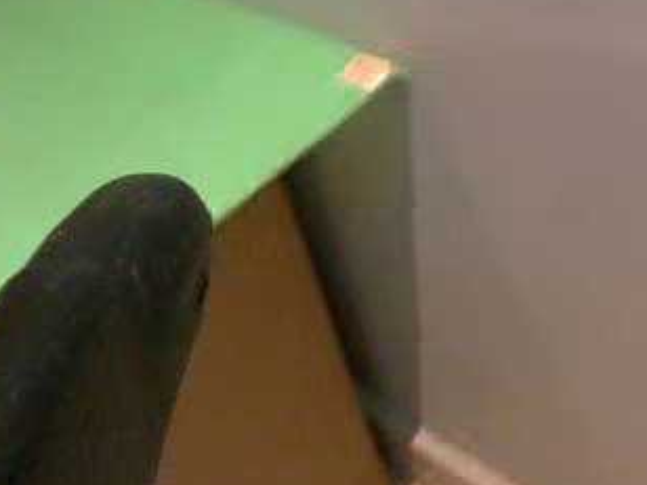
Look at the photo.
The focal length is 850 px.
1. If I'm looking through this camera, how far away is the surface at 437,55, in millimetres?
444 millimetres
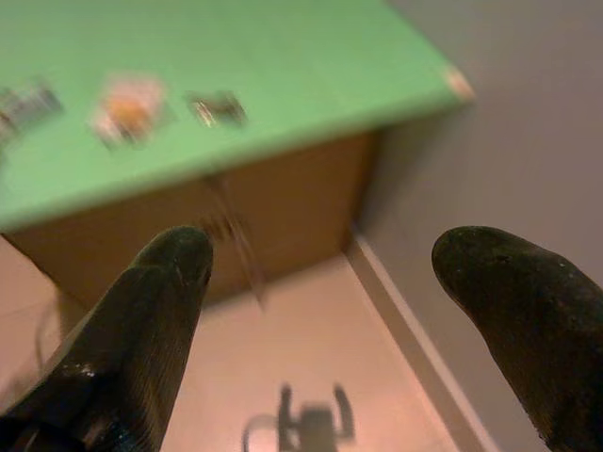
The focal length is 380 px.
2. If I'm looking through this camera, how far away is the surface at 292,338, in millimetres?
801 millimetres
